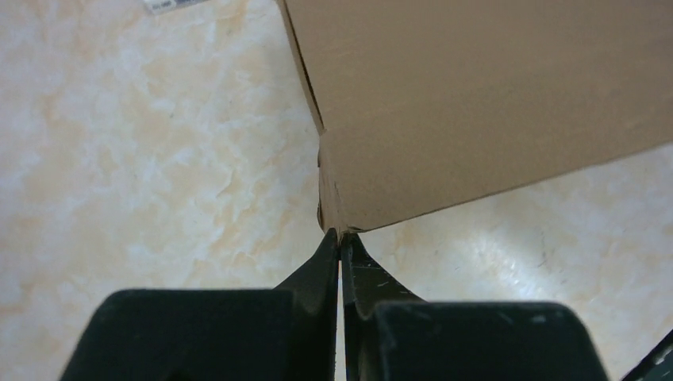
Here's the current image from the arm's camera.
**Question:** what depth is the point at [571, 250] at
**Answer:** 0.270 m

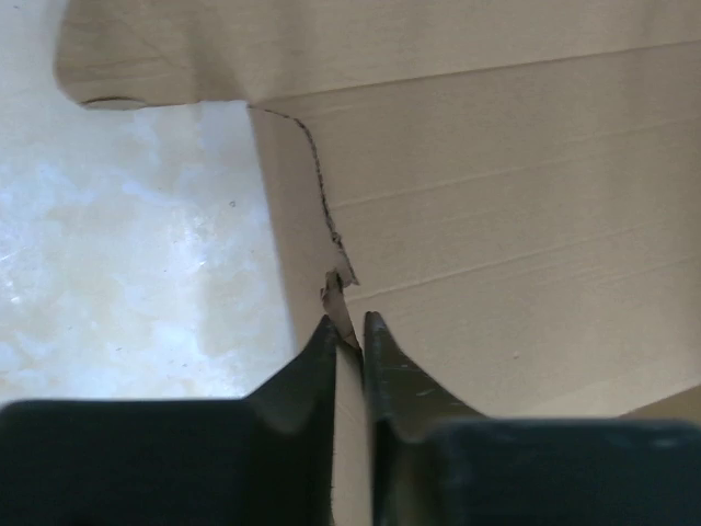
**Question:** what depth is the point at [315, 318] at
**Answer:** 0.218 m

